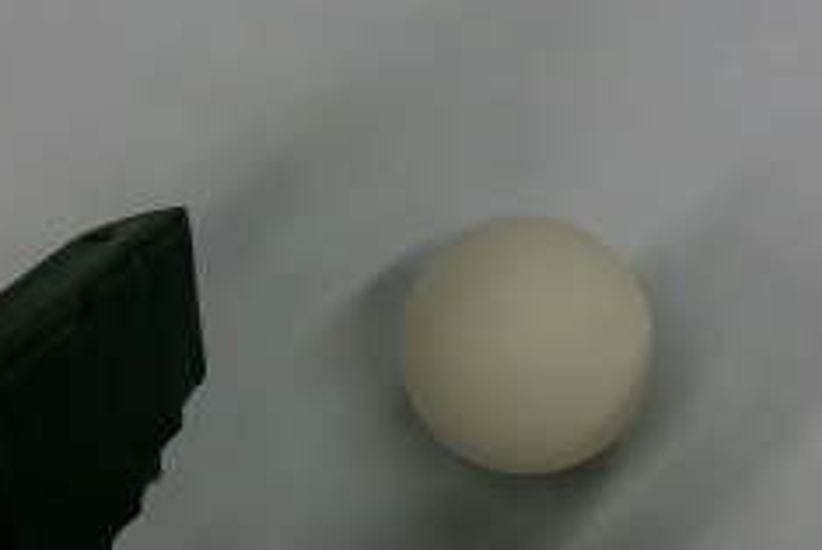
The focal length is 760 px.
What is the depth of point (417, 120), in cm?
15.5
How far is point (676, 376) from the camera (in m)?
0.140
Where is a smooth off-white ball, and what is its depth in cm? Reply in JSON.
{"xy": [522, 338], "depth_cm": 10.5}
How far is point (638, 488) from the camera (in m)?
0.133
